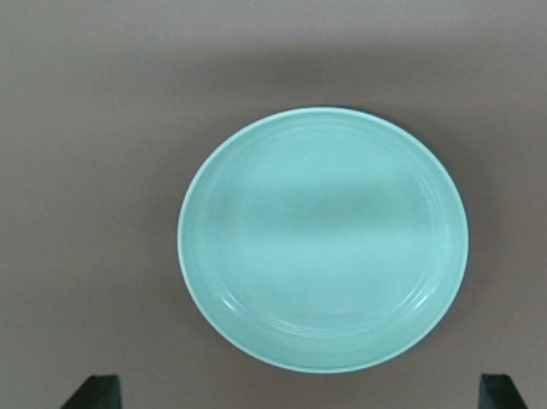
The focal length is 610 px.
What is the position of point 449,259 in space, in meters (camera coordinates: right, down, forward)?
(0.123, 0.038, 0.417)

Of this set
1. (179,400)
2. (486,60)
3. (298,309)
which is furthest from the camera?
(179,400)

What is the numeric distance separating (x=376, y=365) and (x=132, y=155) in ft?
0.795

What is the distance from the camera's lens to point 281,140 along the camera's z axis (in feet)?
1.347

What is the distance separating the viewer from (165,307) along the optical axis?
47.5cm

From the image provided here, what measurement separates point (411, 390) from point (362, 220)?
152 millimetres

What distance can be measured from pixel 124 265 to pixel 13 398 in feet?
0.504

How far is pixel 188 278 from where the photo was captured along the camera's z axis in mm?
432

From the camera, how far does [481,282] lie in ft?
1.452

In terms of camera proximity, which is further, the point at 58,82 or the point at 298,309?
the point at 298,309

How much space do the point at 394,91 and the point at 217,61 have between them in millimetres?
120

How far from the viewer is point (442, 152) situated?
0.411 m

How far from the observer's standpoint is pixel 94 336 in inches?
19.23

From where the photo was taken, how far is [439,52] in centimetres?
38.7

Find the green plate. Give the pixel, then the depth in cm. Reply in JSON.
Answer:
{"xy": [322, 240], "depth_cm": 43.8}

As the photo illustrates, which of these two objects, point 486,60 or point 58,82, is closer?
point 486,60

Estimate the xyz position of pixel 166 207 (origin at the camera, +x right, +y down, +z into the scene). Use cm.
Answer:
(-7.5, 0.2, 44.6)

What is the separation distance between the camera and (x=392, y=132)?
38.8cm
